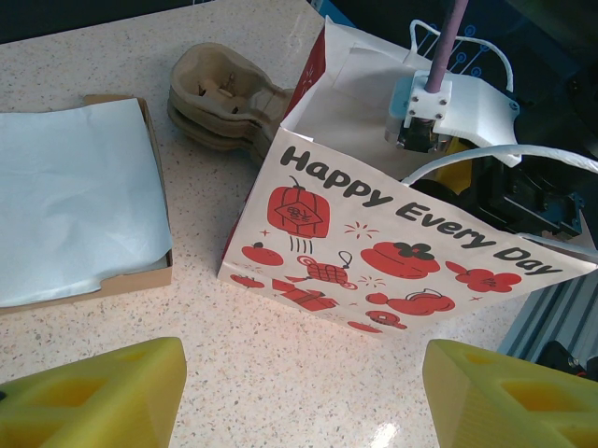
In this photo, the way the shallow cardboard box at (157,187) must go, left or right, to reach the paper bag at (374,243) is right.
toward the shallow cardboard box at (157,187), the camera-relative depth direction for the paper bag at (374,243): farther
